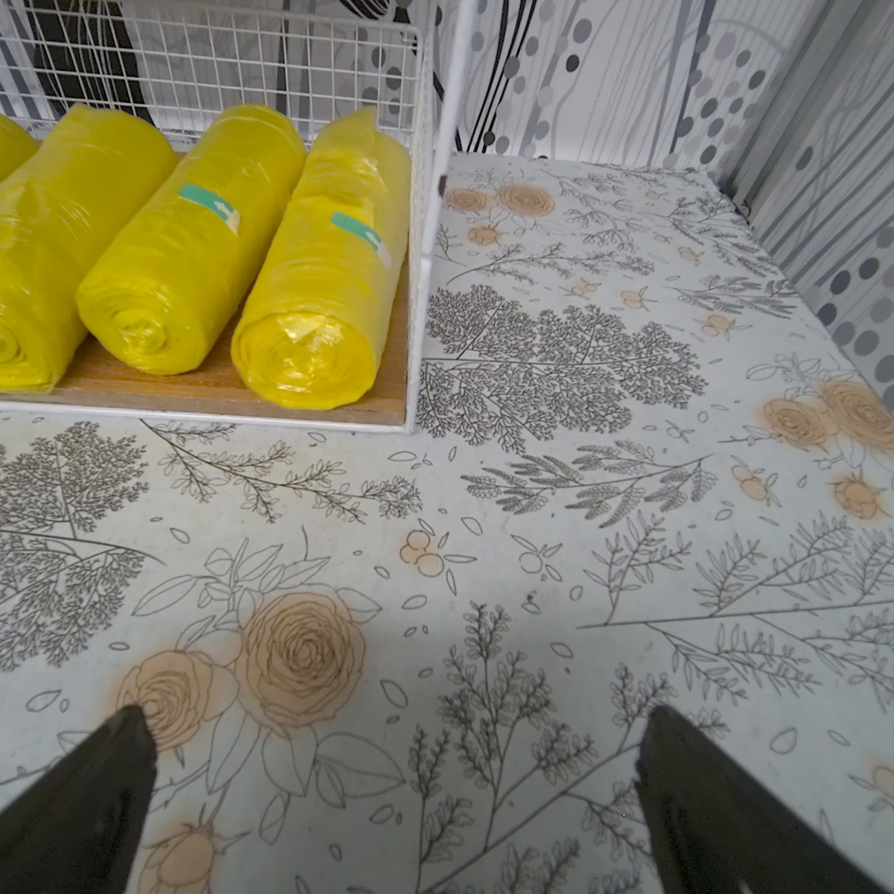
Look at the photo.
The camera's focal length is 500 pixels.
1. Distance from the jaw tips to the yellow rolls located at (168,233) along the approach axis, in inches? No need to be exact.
Roughly 5 inches.
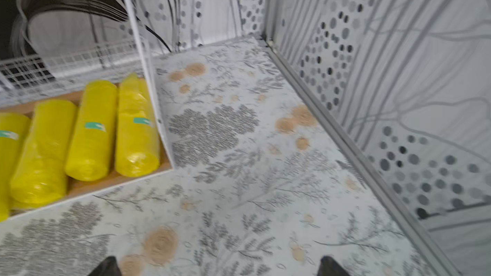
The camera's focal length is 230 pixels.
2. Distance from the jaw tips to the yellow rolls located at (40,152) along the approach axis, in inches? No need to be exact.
Roughly 7 inches.
